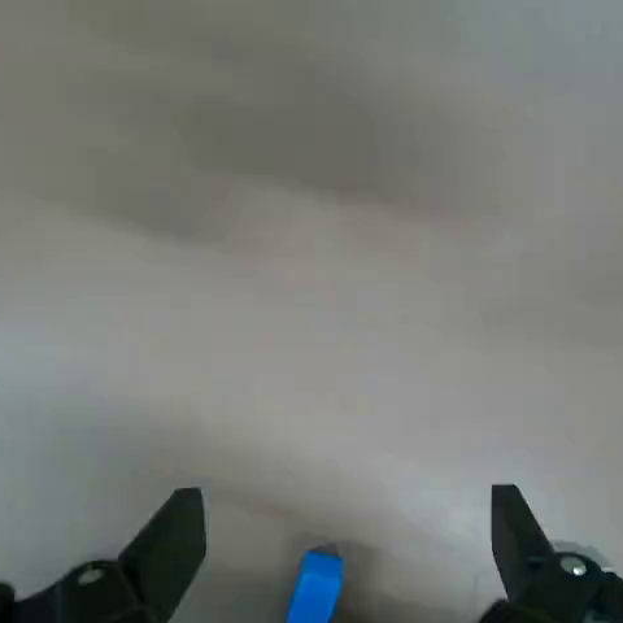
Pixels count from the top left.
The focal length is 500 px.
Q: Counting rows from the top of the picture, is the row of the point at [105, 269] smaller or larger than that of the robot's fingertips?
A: Smaller
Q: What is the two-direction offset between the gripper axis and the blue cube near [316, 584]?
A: 2.2 cm left, then 8.5 cm down
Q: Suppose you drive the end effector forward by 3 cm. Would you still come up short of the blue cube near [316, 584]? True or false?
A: True
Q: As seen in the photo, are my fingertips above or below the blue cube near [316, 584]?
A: Above
